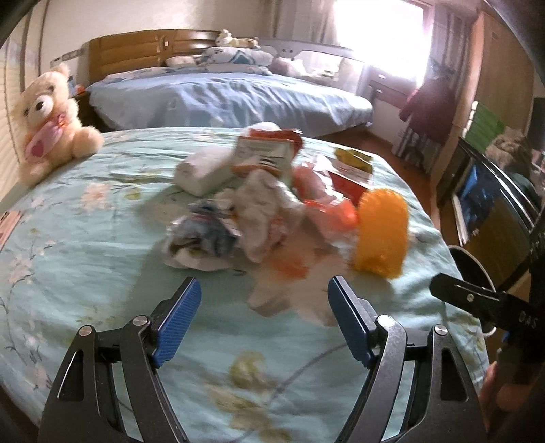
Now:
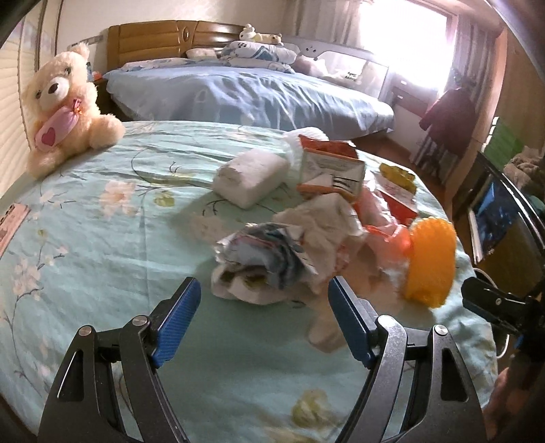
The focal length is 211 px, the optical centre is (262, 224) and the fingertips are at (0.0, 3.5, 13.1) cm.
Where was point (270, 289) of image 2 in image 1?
[210, 257]
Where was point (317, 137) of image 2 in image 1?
[267, 129]
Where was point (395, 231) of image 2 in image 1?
[332, 202]
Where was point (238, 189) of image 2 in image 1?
[192, 180]
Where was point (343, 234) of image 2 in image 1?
[275, 206]
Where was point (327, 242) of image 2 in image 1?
[261, 215]
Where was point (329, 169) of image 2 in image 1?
[258, 151]
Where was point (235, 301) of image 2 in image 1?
[183, 269]
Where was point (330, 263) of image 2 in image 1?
[262, 232]
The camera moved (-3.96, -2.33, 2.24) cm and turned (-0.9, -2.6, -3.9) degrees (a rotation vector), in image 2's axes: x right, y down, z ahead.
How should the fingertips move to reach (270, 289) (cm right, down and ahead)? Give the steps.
Match in image 1: (210, 257)
Lens distortion: small
Corrected for the turn = (210, 257) rotated by (0.9, 2.6, 3.9) degrees = (218, 250)
Disparity in x = 218 - 270 = -52 px
Pixels from centre = 218 - 262 = -44 px
Depth = (focal length · move right - pixels from centre · move ahead) / disparity = (211 · (-3.96) - (-44) · 2.24) / (-52) = (-835.56 - (-98.56)) / (-52) = -737 / (-52) = 14.2 cm
Right of the camera ≈ 0.5 cm
Down from the camera ≈ 4.6 cm
Offset = (right, down, depth) - fingertips = (0.5, 4.6, 14.2) - (0.0, 3.5, 13.1) = (0.5, 1.1, 1.1) cm
If I closed now, would that point be between the fingertips? maybe
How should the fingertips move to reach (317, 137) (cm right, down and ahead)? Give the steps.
Match in image 1: (267, 129)
Lens distortion: too large to triangulate
Depth by eye ≈ 25.5 cm
Right of the camera ≈ 7.3 cm
Down from the camera ≈ -11.5 cm
Offset = (right, down, depth) - fingertips = (7.3, -11.5, 25.5) - (0.0, 3.5, 13.1) = (7.3, -15.0, 12.4) cm
If I closed now, would that point be between the fingertips? no
